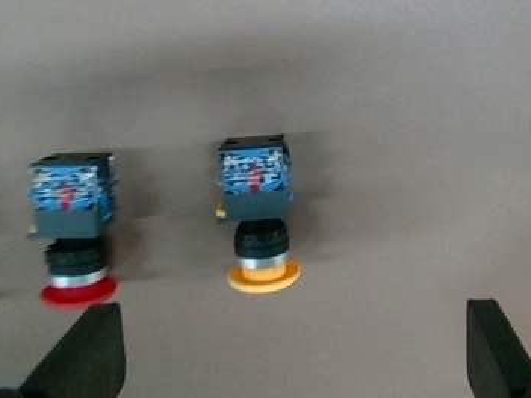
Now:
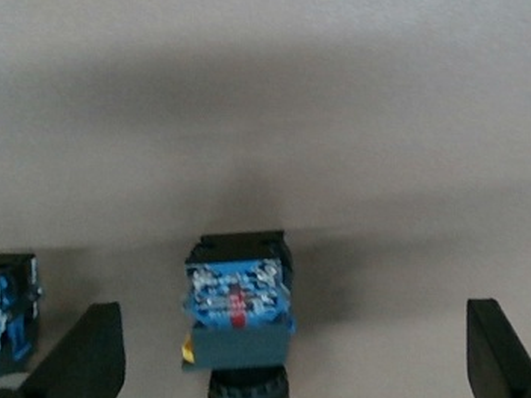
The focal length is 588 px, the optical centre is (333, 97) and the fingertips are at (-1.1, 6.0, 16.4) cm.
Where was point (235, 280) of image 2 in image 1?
[252, 161]
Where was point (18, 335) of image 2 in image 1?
[106, 204]
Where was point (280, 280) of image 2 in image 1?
[282, 161]
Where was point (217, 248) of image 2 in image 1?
[238, 143]
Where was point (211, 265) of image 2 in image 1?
[235, 151]
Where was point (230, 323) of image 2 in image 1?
[249, 189]
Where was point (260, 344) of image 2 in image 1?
[269, 204]
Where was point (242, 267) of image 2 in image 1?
[257, 152]
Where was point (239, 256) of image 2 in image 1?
[254, 146]
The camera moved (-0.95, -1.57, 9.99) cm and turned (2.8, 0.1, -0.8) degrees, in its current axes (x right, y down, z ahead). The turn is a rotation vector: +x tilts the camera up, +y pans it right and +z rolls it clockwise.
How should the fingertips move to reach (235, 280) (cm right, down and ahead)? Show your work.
Same point in image 1: (252, 161)
Lens distortion: small
Without the rotation = (252, 161) rotated by (-2.8, -0.1, 0.8) degrees = (249, 189)
Parallax in y = 189 - 280 = -91 px
Pixels from centre = 189 - 97 = 92 px
Depth = (focal length × move down - pixels from centre × move ahead) / parallax = (588 × (-1.57) - 92 × 9.99) / (-91) = (-923.16 - 919.08) / (-91) = -1842.24 / (-91) = 20.2 cm
Right of the camera = (x - centre x) × depth / focal length = (235 - 333) × 20.2 / 588 = -3.4 cm
Down from the camera = (y - centre y) × depth / focal length = (280 - 97) × 20.2 / 588 = 6.3 cm
Offset = (right, down, depth) - fingertips = (-3.4, 6.3, 20.2) - (-1.1, 6.0, 16.4) = (-2.3, 0.3, 3.8) cm
Would the fingertips close on that exact spot? no
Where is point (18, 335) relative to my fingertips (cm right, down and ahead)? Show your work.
Same point in image 1: (106, 204)
Lens distortion: small
Without the rotation = (106, 204) rotated by (-2.8, -0.1, 0.8) degrees = (101, 231)
Parallax in y = 231 - 335 = -104 px
Pixels from centre = 231 - 97 = 134 px
Depth = (focal length × move down - pixels from centre × move ahead) / parallax = (588 × (-1.57) - 134 × 9.99) / (-104) = (-923.16 - 1338.66) / (-104) = -2261.82 / (-104) = 21.7 cm
Right of the camera ≈ -11.8 cm
Down from the camera ≈ 8.9 cm
Offset = (right, down, depth) - fingertips = (-11.8, 8.9, 21.7) - (-1.1, 6.0, 16.4) = (-10.7, 2.9, 5.3) cm
Would the fingertips close on that exact spot? no
